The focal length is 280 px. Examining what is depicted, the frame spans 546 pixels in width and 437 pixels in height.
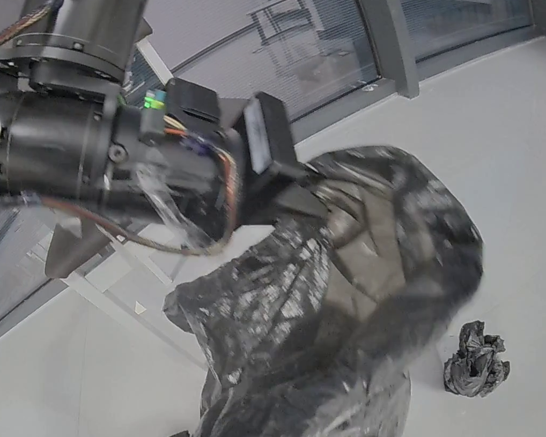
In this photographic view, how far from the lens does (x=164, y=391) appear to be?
1.819 feet

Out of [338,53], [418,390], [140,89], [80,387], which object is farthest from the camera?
[338,53]

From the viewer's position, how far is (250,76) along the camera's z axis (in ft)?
3.551

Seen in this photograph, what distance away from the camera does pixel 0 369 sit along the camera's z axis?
0.786m

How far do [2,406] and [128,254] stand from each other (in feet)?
3.858

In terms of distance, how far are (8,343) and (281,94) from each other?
1810mm

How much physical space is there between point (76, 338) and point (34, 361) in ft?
0.978

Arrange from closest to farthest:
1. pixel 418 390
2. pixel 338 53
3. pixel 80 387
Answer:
pixel 418 390 < pixel 80 387 < pixel 338 53

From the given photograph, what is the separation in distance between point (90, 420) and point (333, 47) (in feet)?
5.265

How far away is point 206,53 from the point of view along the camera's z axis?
976 mm

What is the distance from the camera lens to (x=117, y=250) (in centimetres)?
34.2

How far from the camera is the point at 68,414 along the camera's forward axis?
1.805 ft

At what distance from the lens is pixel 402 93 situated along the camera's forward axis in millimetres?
1193

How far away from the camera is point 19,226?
0.917 metres

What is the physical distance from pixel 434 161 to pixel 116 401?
1171mm

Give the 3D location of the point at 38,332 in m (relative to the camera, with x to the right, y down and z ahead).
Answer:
(-1.057, 0.483, 0.889)

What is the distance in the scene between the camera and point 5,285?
97.7cm

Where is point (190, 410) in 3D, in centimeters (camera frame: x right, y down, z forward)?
(-16.7, 42.5, 50.3)

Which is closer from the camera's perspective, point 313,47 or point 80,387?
point 80,387

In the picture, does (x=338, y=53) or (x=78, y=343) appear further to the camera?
(x=338, y=53)

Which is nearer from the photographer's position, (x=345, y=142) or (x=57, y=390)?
(x=57, y=390)

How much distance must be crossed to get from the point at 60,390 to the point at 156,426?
1.561 ft

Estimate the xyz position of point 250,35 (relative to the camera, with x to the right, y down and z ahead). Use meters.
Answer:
(-0.045, -0.690, 1.002)
